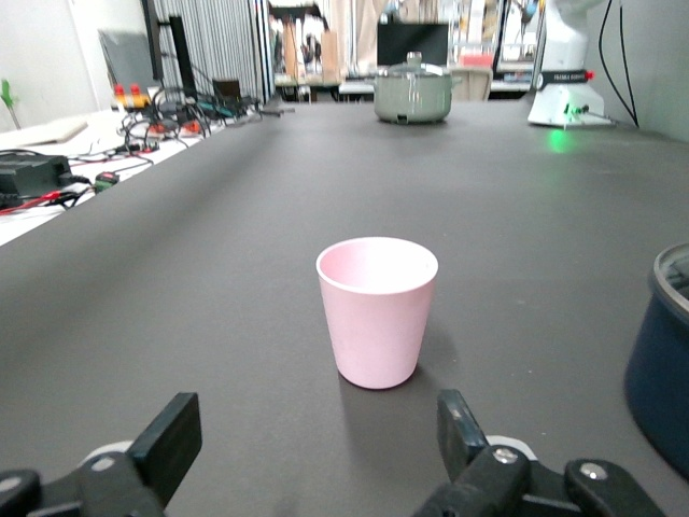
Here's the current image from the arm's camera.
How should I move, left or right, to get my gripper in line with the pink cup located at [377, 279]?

right

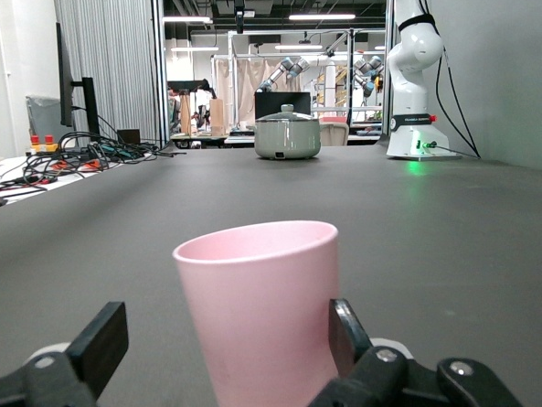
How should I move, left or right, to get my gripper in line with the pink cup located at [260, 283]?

right

